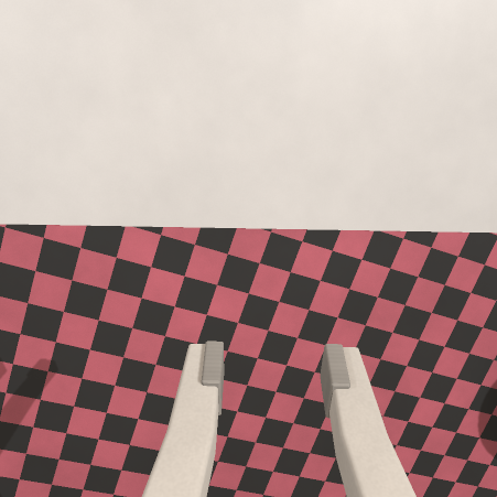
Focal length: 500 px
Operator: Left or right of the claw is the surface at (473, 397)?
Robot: right
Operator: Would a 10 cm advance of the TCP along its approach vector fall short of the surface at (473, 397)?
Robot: Yes.
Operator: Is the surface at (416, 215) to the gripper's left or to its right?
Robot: right
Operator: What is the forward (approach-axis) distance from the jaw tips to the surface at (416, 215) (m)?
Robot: 0.23
